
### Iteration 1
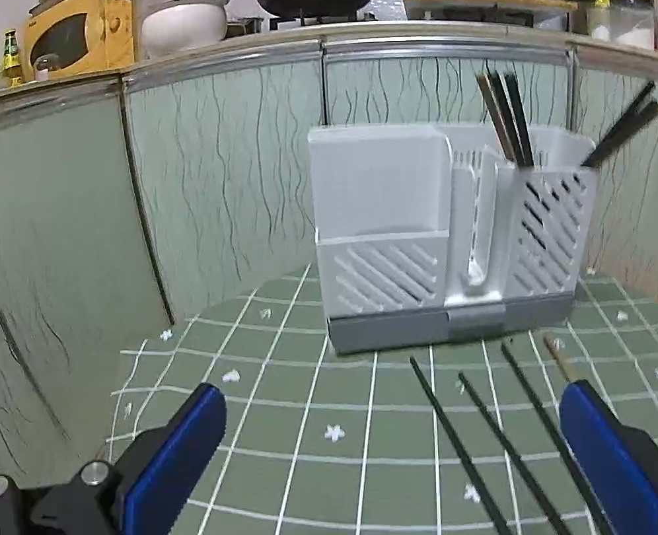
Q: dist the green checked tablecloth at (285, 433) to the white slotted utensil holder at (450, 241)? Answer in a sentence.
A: The direct distance between the green checked tablecloth at (285, 433) and the white slotted utensil holder at (450, 241) works out to 198 millimetres.
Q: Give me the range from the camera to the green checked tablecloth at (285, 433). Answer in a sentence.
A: The green checked tablecloth at (285, 433) appears at a camera distance of 284 millimetres.
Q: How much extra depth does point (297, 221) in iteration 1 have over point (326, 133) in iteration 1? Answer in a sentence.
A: Behind point (326, 133) in iteration 1, at a greater camera distance, sits point (297, 221) in iteration 1, by 495 millimetres.

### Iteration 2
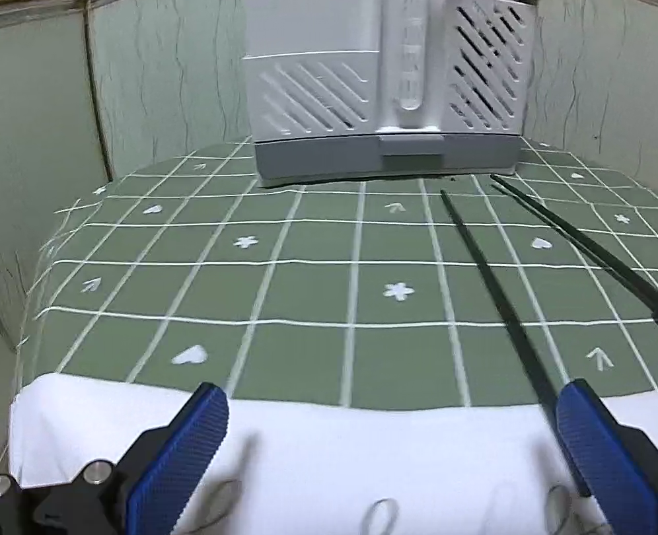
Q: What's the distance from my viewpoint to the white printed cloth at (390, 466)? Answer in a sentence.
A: The distance between the lens and the white printed cloth at (390, 466) is 131 millimetres.
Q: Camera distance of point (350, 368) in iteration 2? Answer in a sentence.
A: Point (350, 368) in iteration 2 sits 172 millimetres from the camera.
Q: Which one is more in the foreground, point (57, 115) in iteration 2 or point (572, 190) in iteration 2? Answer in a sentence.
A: Weighing point (57, 115) in iteration 2 against point (572, 190) in iteration 2 for camera distance, the nearer is point (572, 190) in iteration 2.
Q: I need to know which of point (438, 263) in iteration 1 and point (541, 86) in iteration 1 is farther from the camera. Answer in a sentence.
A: For point (438, 263) in iteration 1 versus point (541, 86) in iteration 1, the deeper object is point (541, 86) in iteration 1.
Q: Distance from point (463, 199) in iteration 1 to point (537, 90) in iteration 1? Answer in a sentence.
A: From point (537, 90) in iteration 1 to point (463, 199) in iteration 1 it is 483 millimetres.
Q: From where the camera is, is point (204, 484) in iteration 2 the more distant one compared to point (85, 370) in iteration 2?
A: no
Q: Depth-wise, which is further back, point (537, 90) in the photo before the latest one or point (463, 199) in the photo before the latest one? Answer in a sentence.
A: Comparing point (537, 90) in the photo before the latest one with point (463, 199) in the photo before the latest one, the object at greater depth is point (537, 90) in the photo before the latest one.
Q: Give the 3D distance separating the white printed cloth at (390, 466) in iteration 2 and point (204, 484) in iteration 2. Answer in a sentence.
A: The 3D distance between the white printed cloth at (390, 466) in iteration 2 and point (204, 484) in iteration 2 comes to 67 millimetres.
